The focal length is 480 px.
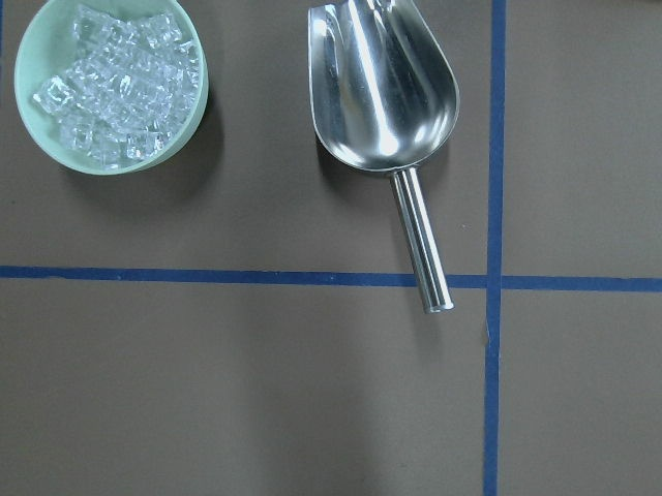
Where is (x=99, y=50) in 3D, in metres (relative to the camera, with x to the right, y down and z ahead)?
(-0.166, -0.140, 0.341)

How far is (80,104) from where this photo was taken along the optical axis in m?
0.340

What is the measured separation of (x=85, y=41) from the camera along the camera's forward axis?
13.45 inches

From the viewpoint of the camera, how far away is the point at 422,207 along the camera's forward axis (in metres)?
0.307

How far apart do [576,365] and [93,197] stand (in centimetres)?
38.8

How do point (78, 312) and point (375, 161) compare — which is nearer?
point (375, 161)

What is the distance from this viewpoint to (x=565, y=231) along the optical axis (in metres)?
0.344

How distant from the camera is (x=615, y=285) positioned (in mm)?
341

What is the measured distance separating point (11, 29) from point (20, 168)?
11.5 centimetres

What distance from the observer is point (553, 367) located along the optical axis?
345 millimetres

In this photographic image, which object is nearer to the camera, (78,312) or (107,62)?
(107,62)

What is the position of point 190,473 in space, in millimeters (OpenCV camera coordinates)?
(-110, 177, 372)

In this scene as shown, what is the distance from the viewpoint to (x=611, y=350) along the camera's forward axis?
0.341m

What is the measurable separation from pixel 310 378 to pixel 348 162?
0.541ft

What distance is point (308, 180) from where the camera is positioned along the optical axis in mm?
363

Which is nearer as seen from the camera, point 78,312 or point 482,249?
point 482,249

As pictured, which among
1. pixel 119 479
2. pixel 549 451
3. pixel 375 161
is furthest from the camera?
pixel 119 479

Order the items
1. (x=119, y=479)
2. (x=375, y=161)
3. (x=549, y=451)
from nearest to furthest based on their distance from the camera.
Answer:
(x=375, y=161)
(x=549, y=451)
(x=119, y=479)

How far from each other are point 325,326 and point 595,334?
0.194 meters

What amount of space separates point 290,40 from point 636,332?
1.088ft

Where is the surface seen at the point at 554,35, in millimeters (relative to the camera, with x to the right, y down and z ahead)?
(161, -153, 345)

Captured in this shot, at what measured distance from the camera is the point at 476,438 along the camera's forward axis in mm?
350

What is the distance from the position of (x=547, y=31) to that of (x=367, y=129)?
15.2 centimetres
